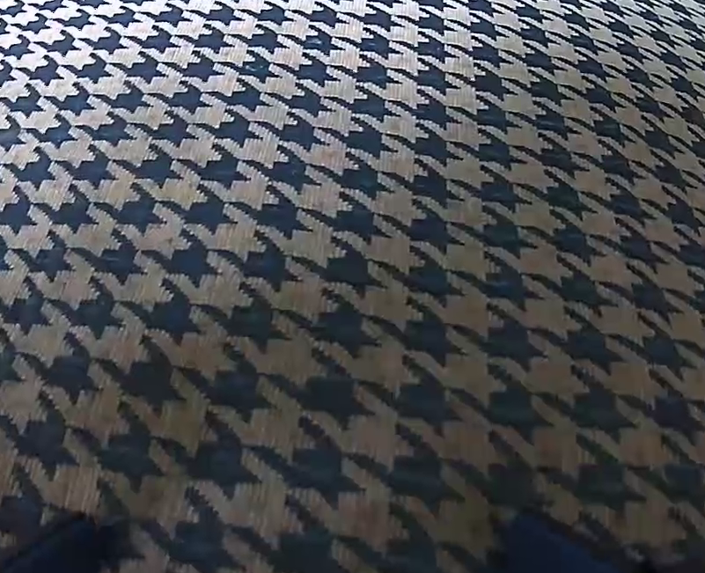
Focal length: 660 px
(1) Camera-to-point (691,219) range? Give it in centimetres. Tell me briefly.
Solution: Roughly 22.6 cm.
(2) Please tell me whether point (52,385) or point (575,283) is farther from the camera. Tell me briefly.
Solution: Point (575,283), I'd say.
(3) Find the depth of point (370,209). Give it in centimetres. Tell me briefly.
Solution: 21.7 cm or so.
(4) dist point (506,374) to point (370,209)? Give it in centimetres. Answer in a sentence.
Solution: It comes to 7.4 cm.
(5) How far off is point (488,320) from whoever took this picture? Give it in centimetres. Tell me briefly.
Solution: Somewhere near 18.9 cm.
